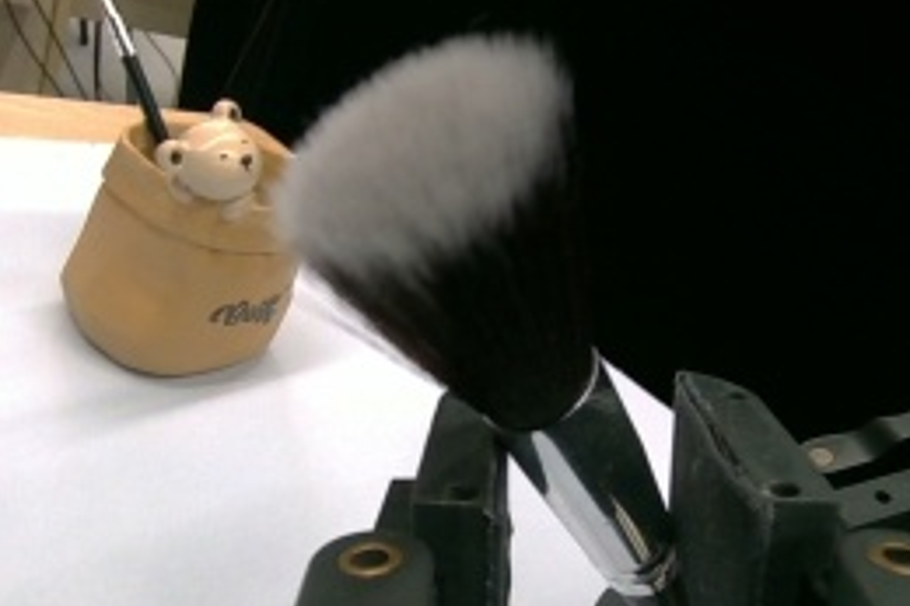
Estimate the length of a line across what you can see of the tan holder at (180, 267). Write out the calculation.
Actual span ≈ 9.9 cm
Opposite edges: (164, 115), (188, 376)
Apparent span = sqrt((188 - 164)^2 + (376 - 115)^2) = 262 px
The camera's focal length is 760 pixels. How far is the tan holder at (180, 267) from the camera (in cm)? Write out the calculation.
Depth = focal length * actual span / apparent span = 760 * 9.9 / 262 = 28.7 cm
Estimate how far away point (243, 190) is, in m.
0.257
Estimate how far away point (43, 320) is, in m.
0.288
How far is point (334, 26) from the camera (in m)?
1.189
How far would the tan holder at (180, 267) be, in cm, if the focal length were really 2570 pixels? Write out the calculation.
Depth = focal length * actual span / apparent span = 2570 * 9.9 / 262 = 97.1 cm
